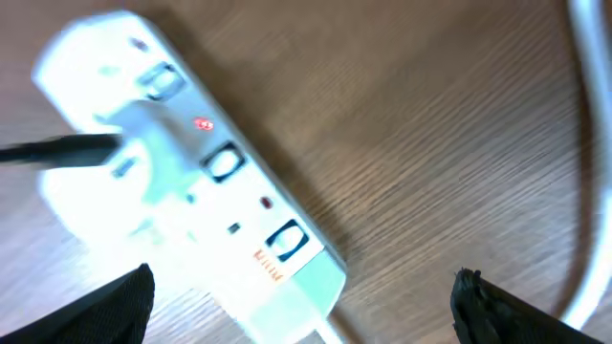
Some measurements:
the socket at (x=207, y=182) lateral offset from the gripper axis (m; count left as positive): 0.052
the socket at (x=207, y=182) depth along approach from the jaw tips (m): 0.077
